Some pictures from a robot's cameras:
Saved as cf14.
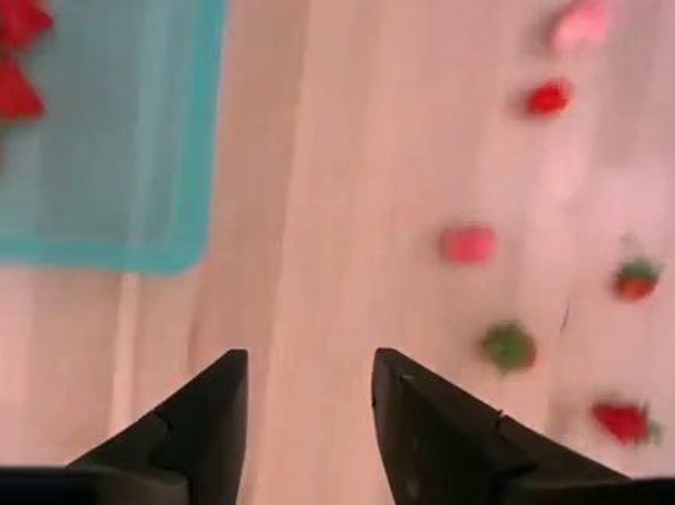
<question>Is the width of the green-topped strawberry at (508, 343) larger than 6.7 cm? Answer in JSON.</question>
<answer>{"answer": false}</answer>
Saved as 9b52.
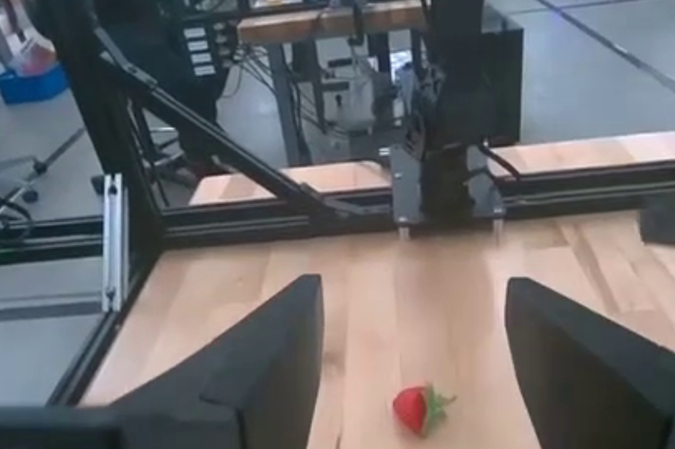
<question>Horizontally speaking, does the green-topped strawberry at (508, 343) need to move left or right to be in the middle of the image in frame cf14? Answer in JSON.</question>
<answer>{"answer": "left"}</answer>
